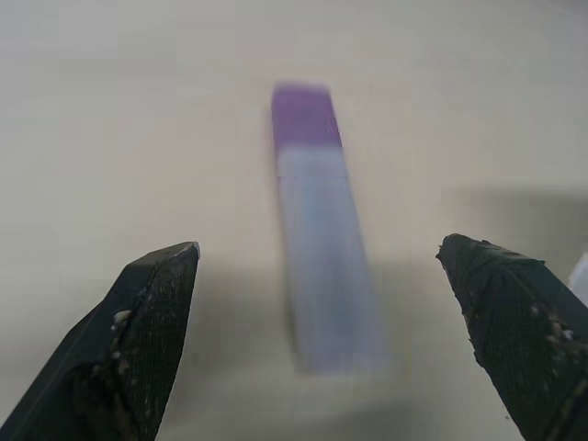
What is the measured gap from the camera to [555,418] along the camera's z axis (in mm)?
61

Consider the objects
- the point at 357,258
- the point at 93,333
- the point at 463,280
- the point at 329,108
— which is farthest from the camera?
the point at 329,108

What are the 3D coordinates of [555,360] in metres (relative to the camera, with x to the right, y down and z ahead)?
(0.044, 0.023, 0.061)

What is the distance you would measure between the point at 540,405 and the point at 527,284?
0.021 meters

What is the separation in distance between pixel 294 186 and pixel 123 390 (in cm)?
9.8

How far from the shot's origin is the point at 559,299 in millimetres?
65

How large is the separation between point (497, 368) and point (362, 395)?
4.7 cm

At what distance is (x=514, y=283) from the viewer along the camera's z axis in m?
0.071

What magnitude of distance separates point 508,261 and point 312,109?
0.119 meters

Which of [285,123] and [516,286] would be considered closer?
[516,286]

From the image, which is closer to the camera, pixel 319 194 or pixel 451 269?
pixel 451 269

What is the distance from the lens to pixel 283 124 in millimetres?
160

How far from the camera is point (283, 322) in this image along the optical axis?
0.121m

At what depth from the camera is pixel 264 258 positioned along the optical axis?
133 millimetres

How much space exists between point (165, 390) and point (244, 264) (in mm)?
59

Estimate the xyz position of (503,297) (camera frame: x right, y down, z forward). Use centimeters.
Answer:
(4.3, 1.5, 7.4)

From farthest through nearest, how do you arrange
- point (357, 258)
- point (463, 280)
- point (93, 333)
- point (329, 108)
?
point (329, 108)
point (357, 258)
point (463, 280)
point (93, 333)

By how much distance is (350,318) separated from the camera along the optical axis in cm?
12.4

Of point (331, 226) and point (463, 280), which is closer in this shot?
point (463, 280)

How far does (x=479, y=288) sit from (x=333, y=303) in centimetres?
5.3

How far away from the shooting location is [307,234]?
5.31 inches

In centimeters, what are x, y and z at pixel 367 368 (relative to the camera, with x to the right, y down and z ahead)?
(2.4, 4.6, 11.5)

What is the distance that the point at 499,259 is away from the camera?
7.7 centimetres
